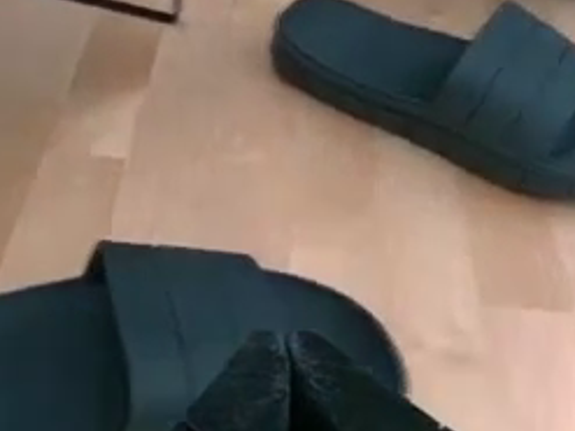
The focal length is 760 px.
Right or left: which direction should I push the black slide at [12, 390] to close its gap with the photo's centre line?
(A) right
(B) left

(A)

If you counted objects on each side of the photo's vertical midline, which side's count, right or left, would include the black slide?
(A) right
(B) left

(B)

